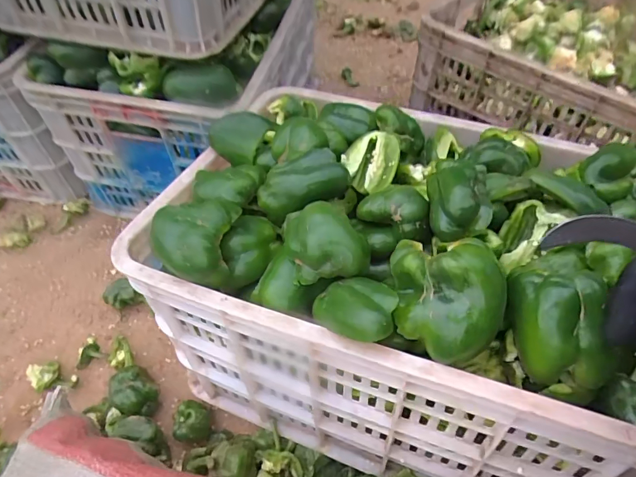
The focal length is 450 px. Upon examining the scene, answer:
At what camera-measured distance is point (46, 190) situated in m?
0.886

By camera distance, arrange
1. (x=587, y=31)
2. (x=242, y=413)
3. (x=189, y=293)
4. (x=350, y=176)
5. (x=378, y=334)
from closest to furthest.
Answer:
1. (x=378, y=334)
2. (x=189, y=293)
3. (x=350, y=176)
4. (x=242, y=413)
5. (x=587, y=31)

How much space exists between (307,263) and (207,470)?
0.336 metres

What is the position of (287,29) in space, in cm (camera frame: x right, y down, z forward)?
(-5.3, -36.5, 78.1)

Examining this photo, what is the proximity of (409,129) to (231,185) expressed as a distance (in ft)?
0.704

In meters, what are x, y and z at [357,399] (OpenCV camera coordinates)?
(0.037, 0.155, 0.430)

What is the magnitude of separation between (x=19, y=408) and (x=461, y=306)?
66.4cm

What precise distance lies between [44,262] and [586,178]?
85.7cm

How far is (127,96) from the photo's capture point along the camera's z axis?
0.616 metres

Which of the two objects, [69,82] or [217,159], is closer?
[217,159]

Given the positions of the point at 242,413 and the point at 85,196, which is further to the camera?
the point at 85,196

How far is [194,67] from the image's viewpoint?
2.107 ft

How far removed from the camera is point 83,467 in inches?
16.91

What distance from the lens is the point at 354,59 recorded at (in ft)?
4.067

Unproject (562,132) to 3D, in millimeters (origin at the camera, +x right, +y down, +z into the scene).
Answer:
(370, -160, 678)

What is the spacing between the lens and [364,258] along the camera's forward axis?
382mm

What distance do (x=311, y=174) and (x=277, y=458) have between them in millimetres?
355

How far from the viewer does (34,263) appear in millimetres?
812

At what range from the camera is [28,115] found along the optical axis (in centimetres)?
71.3

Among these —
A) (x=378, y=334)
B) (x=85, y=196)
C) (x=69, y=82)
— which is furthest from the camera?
(x=85, y=196)

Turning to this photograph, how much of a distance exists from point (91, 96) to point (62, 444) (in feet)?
1.469

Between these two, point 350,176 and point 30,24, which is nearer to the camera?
point 350,176

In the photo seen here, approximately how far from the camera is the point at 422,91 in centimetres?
79.5
